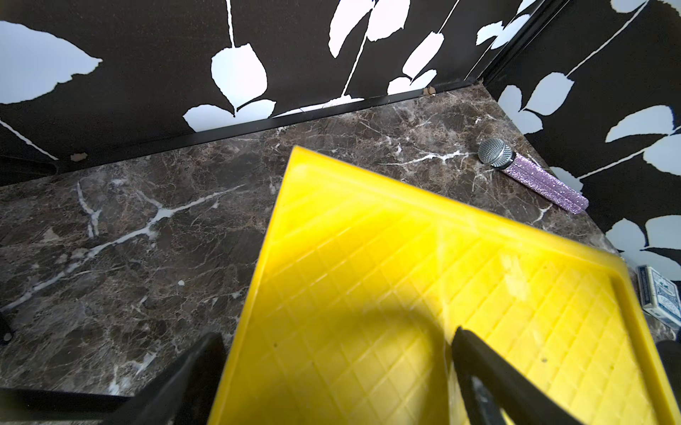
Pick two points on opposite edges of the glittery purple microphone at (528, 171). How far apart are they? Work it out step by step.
Physical span ≈ 24.7 cm
Endpoints: (480, 144), (587, 205)
Span in the image = sqrt((587 - 480)^2 + (205 - 144)^2) = 123 px
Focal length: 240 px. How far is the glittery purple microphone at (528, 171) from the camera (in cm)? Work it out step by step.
Depth = focal length * physical span / span in the image = 240 * 24.7 / 123 = 48.2 cm
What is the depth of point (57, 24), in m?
0.216
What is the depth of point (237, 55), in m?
0.309
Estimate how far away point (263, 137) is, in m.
0.377
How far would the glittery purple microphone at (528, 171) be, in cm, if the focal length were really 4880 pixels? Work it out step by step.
Depth = focal length * physical span / span in the image = 4880 * 24.7 / 123 = 980.0 cm
